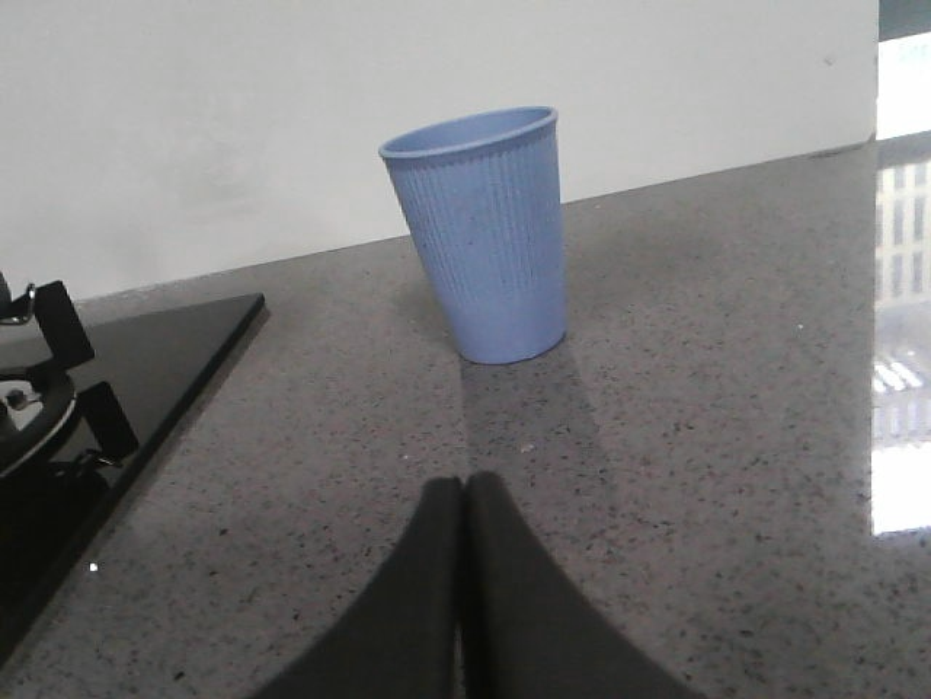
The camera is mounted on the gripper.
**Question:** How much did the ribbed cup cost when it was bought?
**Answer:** The photo can't tell me what the cup cost.

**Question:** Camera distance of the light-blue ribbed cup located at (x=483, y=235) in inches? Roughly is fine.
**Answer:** 12

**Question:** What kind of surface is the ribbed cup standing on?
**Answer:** a speckled stone-like countertop

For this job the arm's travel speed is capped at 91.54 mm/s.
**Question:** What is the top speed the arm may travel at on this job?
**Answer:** The arm may travel at up to 91.54 mm/s.

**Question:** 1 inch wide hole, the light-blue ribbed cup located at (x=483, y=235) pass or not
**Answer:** no

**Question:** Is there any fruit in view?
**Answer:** no, none is visible

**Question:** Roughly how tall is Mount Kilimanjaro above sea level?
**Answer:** about 5,895 metres

